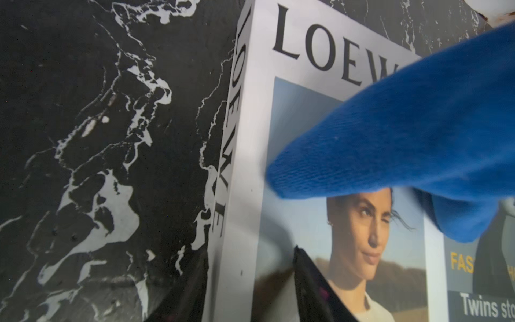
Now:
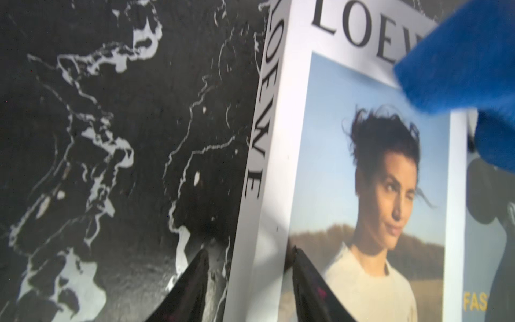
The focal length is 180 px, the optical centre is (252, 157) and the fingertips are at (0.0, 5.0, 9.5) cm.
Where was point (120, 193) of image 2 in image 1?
[158, 126]
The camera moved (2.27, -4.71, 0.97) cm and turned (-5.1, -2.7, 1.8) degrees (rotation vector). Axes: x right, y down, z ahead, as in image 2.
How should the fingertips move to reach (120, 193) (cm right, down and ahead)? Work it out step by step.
In image 1: (158, 126)
Lens distortion: small
Corrected for the turn = (158, 126) rotated by (5.1, 2.7, -1.8) degrees = (166, 113)
Parallax in y = 113 - 193 = -80 px
Pixels from centre = 113 - 157 = -44 px
Depth = (focal length * move down - pixels from centre * move ahead) / parallax = (180 * (-4.71) - (-44) * 0.97) / (-80) = (-847.8 - (-42.68)) / (-80) = -805.12 / (-80) = 10.1 cm
Right of the camera = (x - centre x) * depth / focal length = (120 - 252) * 10.1 / 180 = -7.4 cm
Down from the camera = (y - centre y) * depth / focal length = (193 - 157) * 10.1 / 180 = 2.0 cm
Offset = (right, down, depth) - fingertips = (-7.4, 2.0, 10.1) - (0.0, 5.0, 9.5) = (-7.4, -3.0, 0.6) cm
Between the fingers? no
